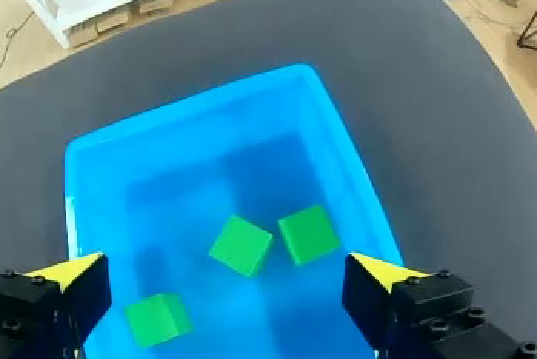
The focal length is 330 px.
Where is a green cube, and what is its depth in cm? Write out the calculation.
Location: (243, 244)
Endpoints: (220, 234), (265, 258)
Span in pixels = √((265 - 220)² + (258 - 234)²) = 51 px
Actual span ≈ 3.1 cm
Distance = focal length × actual span / span in pixels = 330 × 3.1 / 51 = 20.1 cm
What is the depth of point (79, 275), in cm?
8.6
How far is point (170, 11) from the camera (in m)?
1.424
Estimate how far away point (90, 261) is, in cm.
9.6
